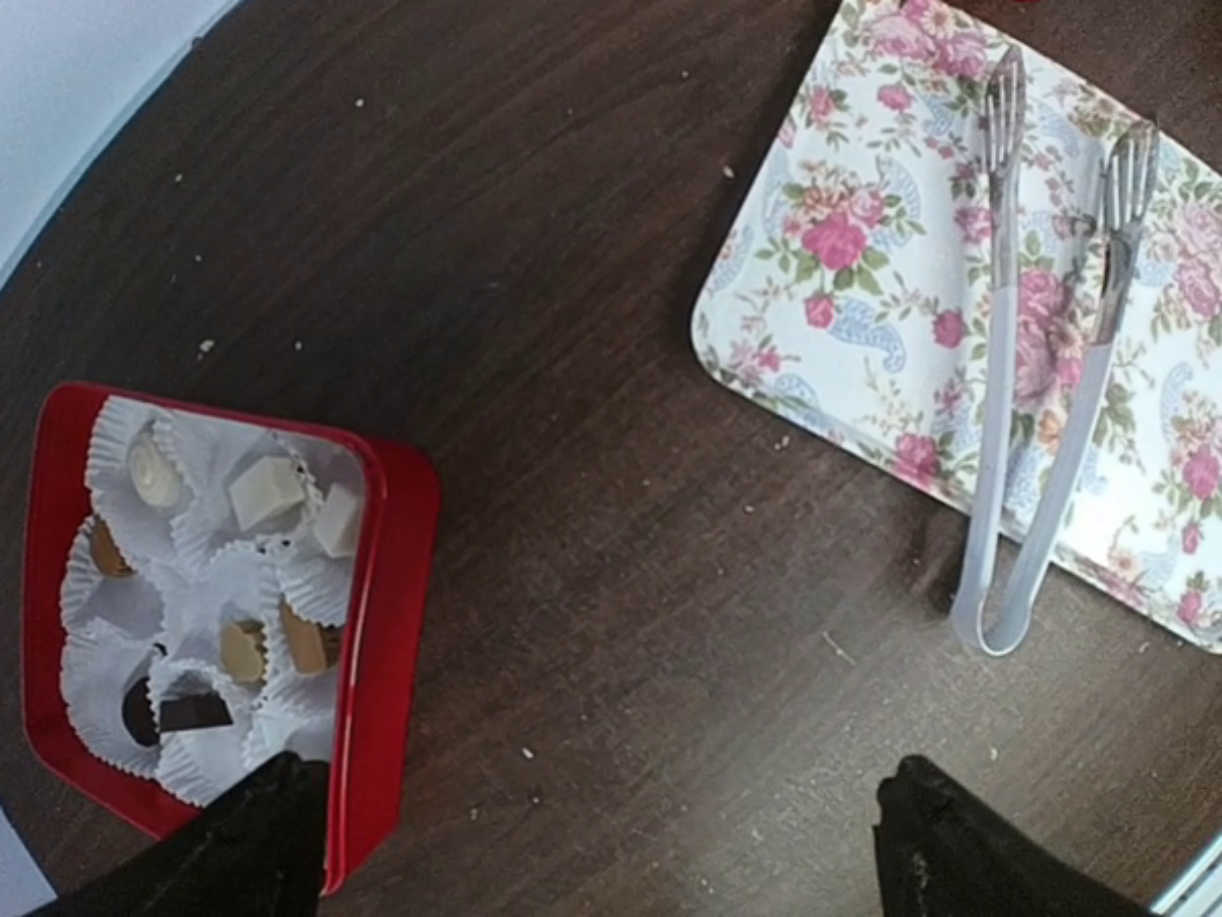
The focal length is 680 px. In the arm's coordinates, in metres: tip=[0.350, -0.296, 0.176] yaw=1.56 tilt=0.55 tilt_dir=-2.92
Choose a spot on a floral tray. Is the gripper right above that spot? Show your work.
Floral tray: pixel (842, 308)
Spot straight below the gripper: (660, 637)
Error right in the image ≈ 0.073 m
Error up in the image ≈ 0.125 m
Image right, in the arm's axes = (cos(yaw), sin(yaw)) = (cos(1.56), sin(1.56)) = (0.011, 1.000)
Image up, in the arm's axes = (-sin(yaw), cos(yaw)) = (-1.000, 0.011)
Move = error right × image right + error up × image up = 0.073 × (0.011, 1.000) + 0.125 × (-1.000, 0.011) = (-0.124, 0.074) m
Target = tip + move = (0.350, -0.296) + (-0.124, 0.074) = (0.226, -0.222) m
Length of the move = √((-0.124)² + 0.074²) = 0.144 m
Lined up (within 0.02 m)? 0.144 ≥ 0.02, so no
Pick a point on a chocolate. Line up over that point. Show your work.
Chocolate: pixel (104, 553)
Spot straight below the gripper: (660, 637)
Error right in the image ≈ -0.259 m
Error up in the image ≈ 0.022 m
Image right, in the arm's axes = (cos(yaw), sin(yaw)) = (cos(1.56), sin(1.56)) = (0.011, 1.000)
Image up, in the arm's axes = (-sin(yaw), cos(yaw)) = (-1.000, 0.011)
Move = error right × image right + error up × image up = -0.259 × (0.011, 1.000) + 0.022 × (-1.000, 0.011) = (-0.025, -0.259) m
Target = tip + move = (0.350, -0.296) + (-0.025, -0.259) = (0.325, -0.555) m
Length of the move = √((-0.025)² + (-0.259)²) = 0.260 m
Lined up already (within 0.02 m)? 0.260 ≥ 0.02, so no
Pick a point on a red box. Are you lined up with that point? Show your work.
Red box: pixel (397, 537)
Spot straight below the gripper: (660, 637)
Error right in the image ≈ -0.089 m
Error up in the image ≈ 0.037 m
Image right, in the arm's axes = (cos(yaw), sin(yaw)) = (cos(1.56), sin(1.56)) = (0.011, 1.000)
Image up, in the arm's axes = (-sin(yaw), cos(yaw)) = (-1.000, 0.011)
Move = error right × image right + error up × image up = -0.089 × (0.011, 1.000) + 0.037 × (-1.000, 0.011) = (-0.038, -0.089) m
Target = tip + move = (0.350, -0.296) + (-0.038, -0.089) = (0.312, -0.385) m
Length of the move = √((-0.038)² + (-0.089)²) = 0.097 m
Lined up (within 0.02 m)? 0.097 ≥ 0.02, so no
